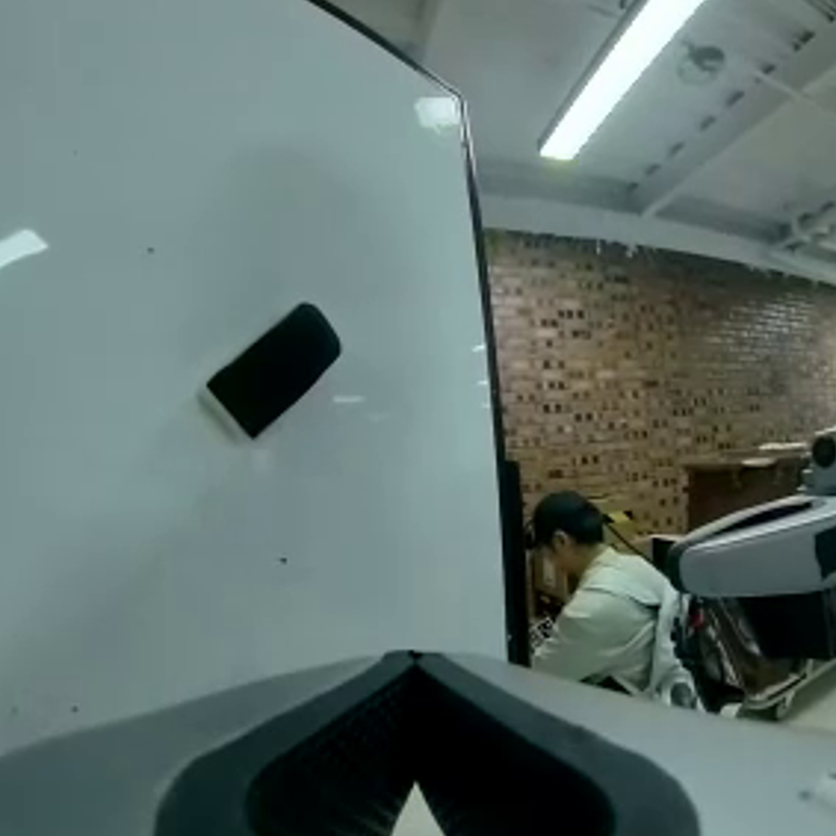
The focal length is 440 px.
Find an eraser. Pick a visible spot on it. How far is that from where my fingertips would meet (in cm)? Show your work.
Where the fingertips would meet: pixel (445, 647), depth ≈ 11.0 cm
Eraser: pixel (267, 367), depth ≈ 32.8 cm
Forward = object depth - fingertip depth = 32.8 - 11.0 = 21.8 cm
Right of the fingertips ≈ -12.1 cm
Down from the fingertips ≈ -11.1 cm
Total distance = √(forward² + right² + down²) = √(21.8² + (-12.1)² + (-11.1)²) = 27.3 cm
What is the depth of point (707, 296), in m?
2.814
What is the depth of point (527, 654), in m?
0.556
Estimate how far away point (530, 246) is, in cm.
256.0
